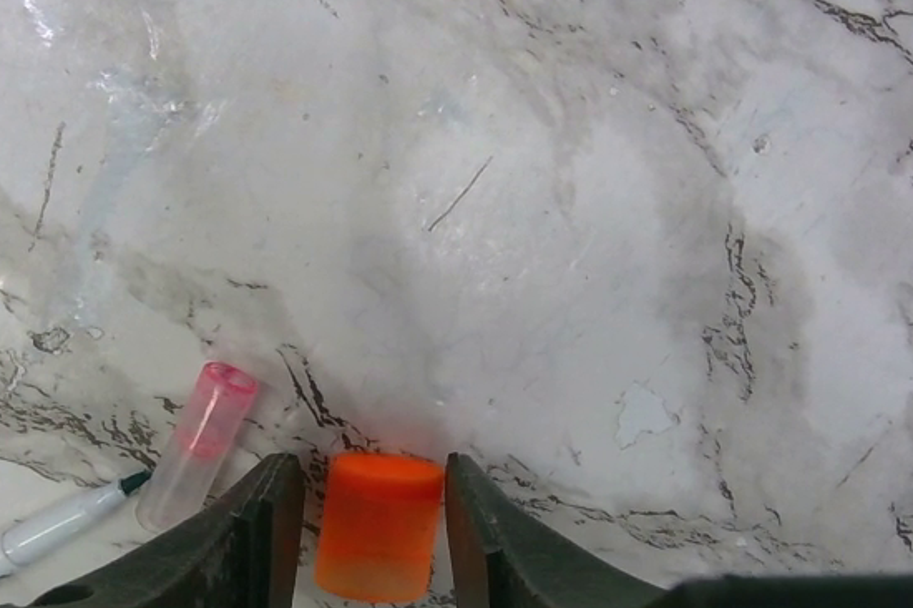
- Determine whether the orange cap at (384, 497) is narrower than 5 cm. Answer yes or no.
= yes
